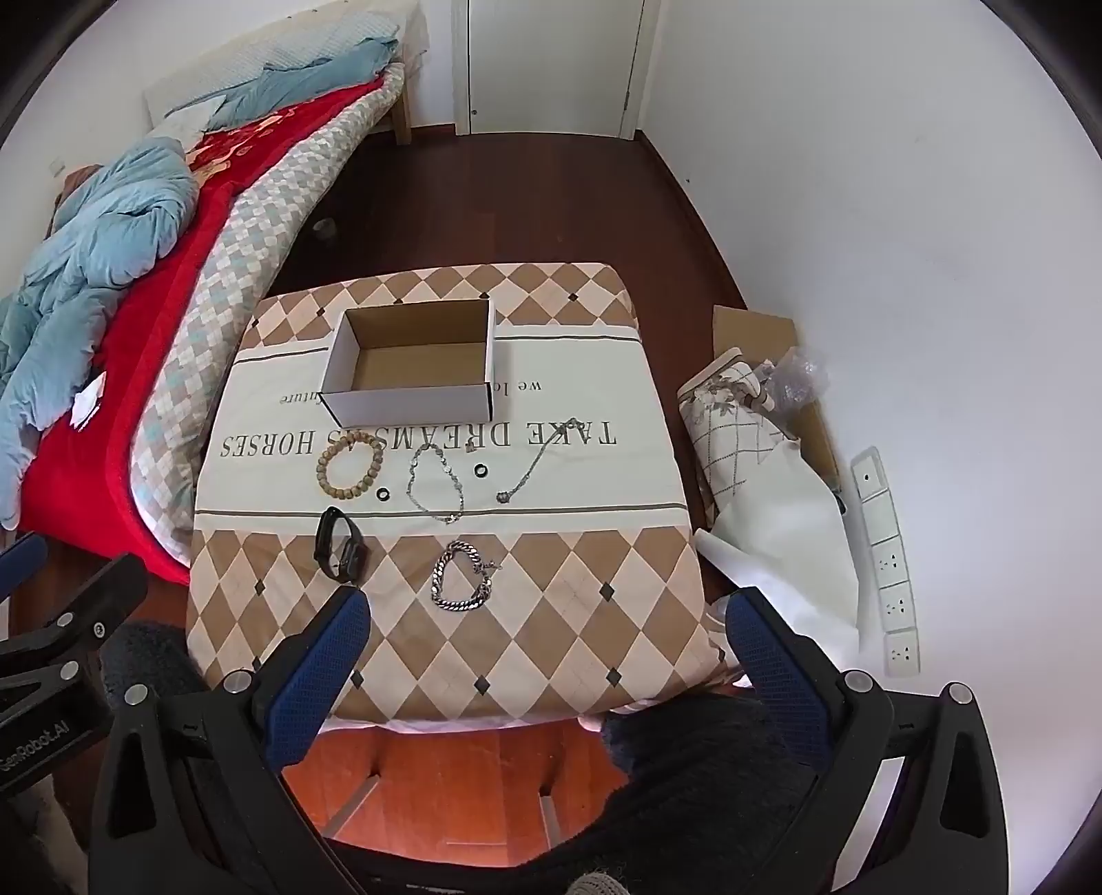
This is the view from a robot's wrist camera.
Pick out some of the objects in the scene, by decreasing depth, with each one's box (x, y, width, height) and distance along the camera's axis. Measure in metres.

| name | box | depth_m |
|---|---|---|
| brown cardboard box | [713, 306, 127, 184] | 0.841 |
| clear plastic bag | [754, 346, 75, 76] | 0.799 |
| white power strip | [851, 448, 69, 229] | 0.563 |
| white cardboard box | [320, 299, 175, 129] | 0.489 |
| silver necklace | [430, 540, 68, 72] | 0.384 |

